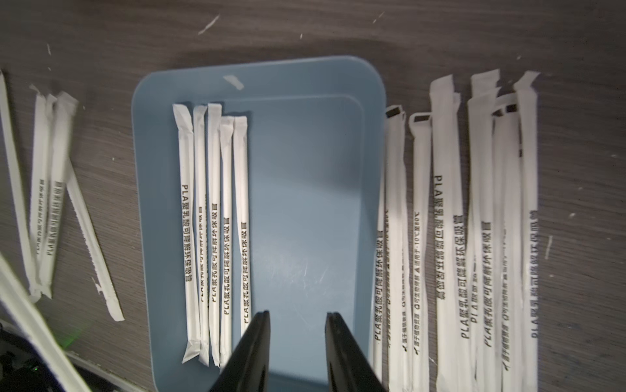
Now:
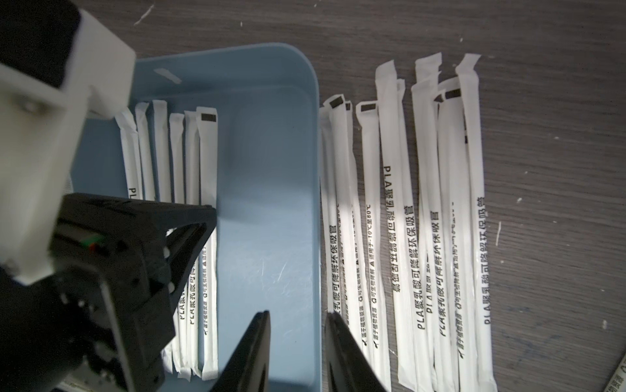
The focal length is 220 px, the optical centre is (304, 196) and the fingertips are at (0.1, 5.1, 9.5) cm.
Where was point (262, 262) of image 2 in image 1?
[305, 262]
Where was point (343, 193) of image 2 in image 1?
[393, 199]
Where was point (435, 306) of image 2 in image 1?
[480, 316]
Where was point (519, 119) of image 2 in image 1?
[577, 135]
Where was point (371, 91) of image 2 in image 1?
[425, 103]
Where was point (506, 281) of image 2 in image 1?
[555, 296]
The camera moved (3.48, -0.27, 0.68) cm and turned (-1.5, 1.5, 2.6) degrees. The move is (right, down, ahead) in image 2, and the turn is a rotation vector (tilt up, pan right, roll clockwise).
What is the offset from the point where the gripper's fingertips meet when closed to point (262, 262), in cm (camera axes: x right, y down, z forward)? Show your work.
Same point in image 1: (305, 262)
Lens distortion: small
With the camera's turn undone = (305, 262) rotated by (1.5, -1.5, -2.6) degrees = (302, 256)
Parallax in x = 302 - 262 = 40 px
Pixels from centre = 302 - 304 = -2 px
Depth = (focal length * move right - pixels from centre * move ahead) / parallax = (220 * 3.48 - (-2) * 0.68) / 40 = (765.6 - (-1.36)) / 40 = 766.96 / 40 = 19.2 cm
Right of the camera: about -3.7 cm
Down from the camera: about 5.3 cm
From the fingertips = (right, down, depth) - fingertips = (-3.7, 5.3, 19.2) - (0.1, 5.1, 9.5) = (-3.8, 0.2, 9.7) cm
Would closing now pinch that exact spot? no
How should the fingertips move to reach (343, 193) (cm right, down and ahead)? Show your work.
Same point in image 1: (393, 199)
Lens distortion: small
With the camera's turn undone = (393, 199) rotated by (1.5, -1.5, -2.6) degrees = (386, 189)
Parallax in x = 386 - 343 = 43 px
Pixels from centre = 386 - 304 = 82 px
Depth = (focal length * move right - pixels from centre * move ahead) / parallax = (220 * 3.48 - 82 * 0.68) / 43 = (765.6 - 55.76) / 43 = 709.84 / 43 = 16.5 cm
Right of the camera = (x - centre x) * depth / focal length = (343 - 304) * 16.5 / 220 = 2.9 cm
Down from the camera = (y - centre y) * depth / focal length = (193 - 196) * 16.5 / 220 = -0.2 cm
From the fingertips = (right, down, depth) - fingertips = (2.9, -0.2, 16.5) - (0.1, 5.1, 9.5) = (2.8, -5.3, 7.0) cm
Would closing now pinch that exact spot? no
